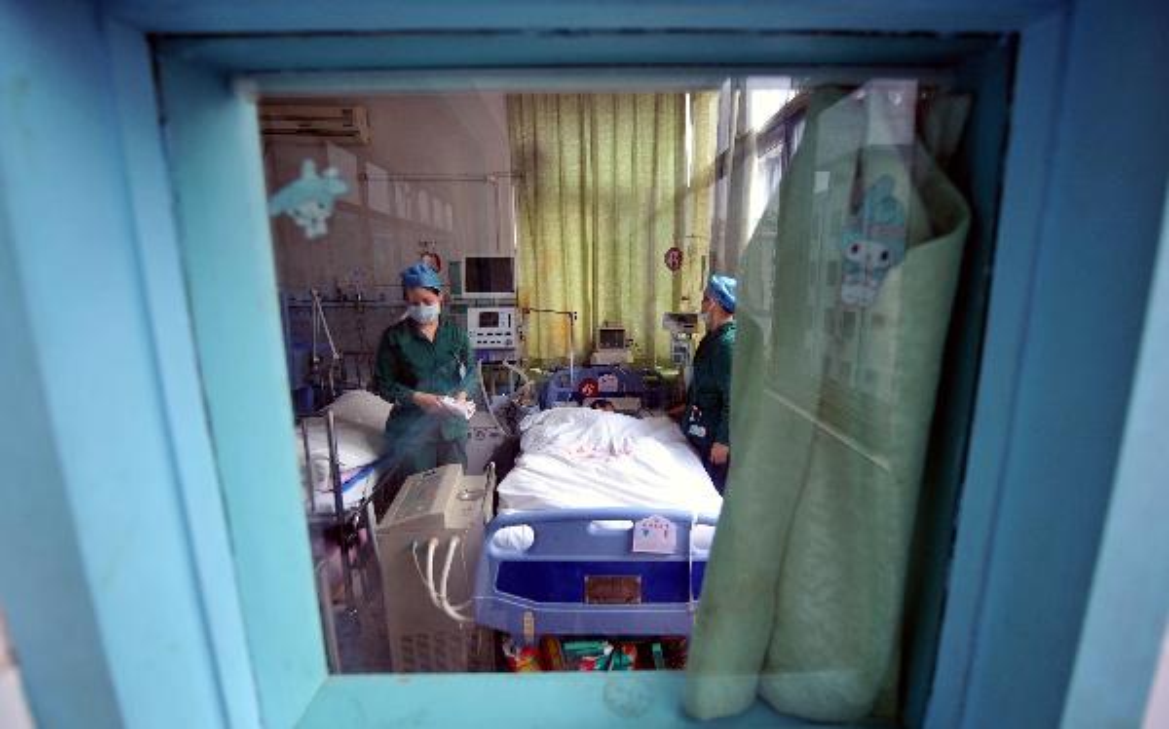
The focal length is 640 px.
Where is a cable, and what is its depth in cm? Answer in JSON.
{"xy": [429, 579], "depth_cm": 224.7}
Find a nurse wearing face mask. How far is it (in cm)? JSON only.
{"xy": [714, 383], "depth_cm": 291.8}
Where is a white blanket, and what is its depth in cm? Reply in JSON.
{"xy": [604, 464], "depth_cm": 306.7}
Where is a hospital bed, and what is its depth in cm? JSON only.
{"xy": [597, 529], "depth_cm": 219.8}
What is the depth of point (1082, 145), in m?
0.823
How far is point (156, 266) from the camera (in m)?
0.846
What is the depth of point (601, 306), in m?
4.564
